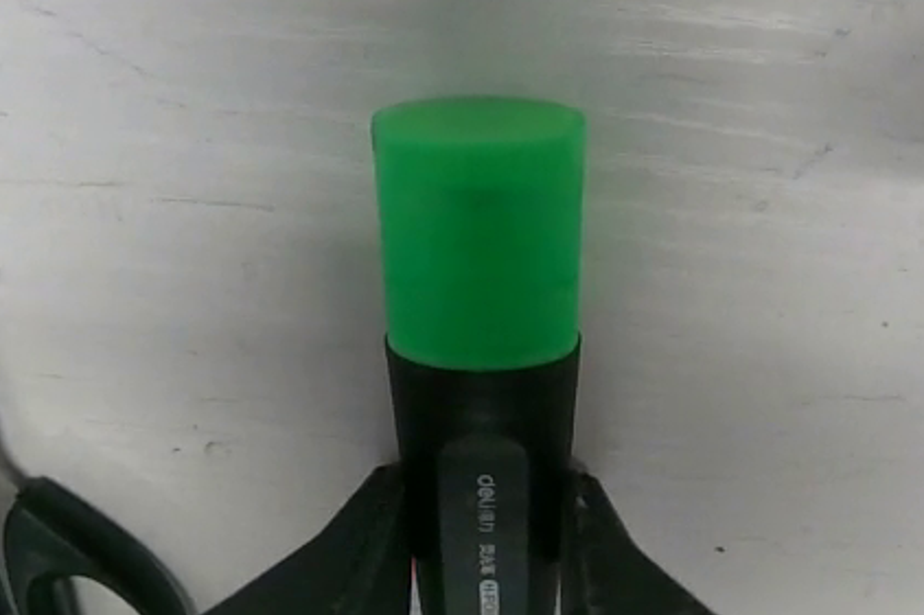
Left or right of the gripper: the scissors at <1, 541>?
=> left
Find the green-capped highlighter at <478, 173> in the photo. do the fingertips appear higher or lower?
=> lower
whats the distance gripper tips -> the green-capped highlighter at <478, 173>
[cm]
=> 6.4 centimeters
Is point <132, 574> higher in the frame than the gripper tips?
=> no
